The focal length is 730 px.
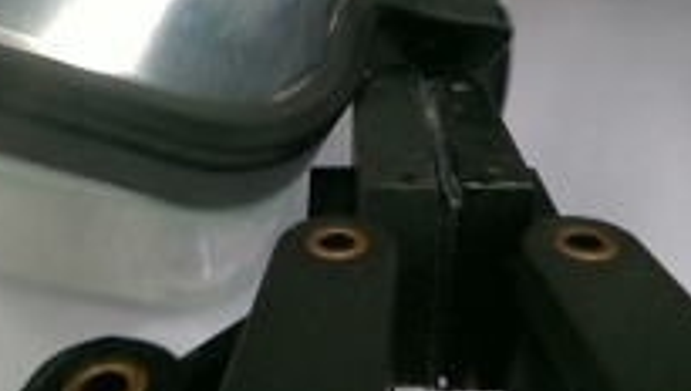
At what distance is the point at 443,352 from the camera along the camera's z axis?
8.8 centimetres

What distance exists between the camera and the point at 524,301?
0.075 m

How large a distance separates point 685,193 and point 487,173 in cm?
14.2

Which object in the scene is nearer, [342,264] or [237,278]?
[342,264]

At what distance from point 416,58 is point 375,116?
14 mm

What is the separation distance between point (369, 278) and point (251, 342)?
14 millimetres

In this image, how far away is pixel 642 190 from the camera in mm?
198

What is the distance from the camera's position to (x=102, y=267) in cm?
15.3

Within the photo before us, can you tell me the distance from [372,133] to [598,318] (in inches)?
1.45

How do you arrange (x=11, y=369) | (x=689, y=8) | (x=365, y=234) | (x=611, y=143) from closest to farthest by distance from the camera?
(x=365, y=234) < (x=11, y=369) < (x=611, y=143) < (x=689, y=8)

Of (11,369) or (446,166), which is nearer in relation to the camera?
(446,166)

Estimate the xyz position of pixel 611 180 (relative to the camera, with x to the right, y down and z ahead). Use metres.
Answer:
(0.071, -0.004, 0.197)

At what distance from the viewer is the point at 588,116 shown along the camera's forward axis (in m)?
0.202

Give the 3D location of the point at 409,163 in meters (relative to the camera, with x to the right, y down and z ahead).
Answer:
(0.007, -0.004, 0.085)

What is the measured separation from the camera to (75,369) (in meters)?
0.062

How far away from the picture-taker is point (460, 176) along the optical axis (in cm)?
8.2

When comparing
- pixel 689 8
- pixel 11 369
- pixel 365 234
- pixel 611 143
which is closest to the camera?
pixel 365 234

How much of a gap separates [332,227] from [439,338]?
20 millimetres

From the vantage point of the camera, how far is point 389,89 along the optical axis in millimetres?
99

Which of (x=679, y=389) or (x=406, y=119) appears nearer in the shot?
(x=679, y=389)

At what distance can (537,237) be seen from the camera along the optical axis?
76 mm

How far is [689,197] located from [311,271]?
0.163 metres

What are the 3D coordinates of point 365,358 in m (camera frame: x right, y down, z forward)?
(0.002, 0.013, 0.060)
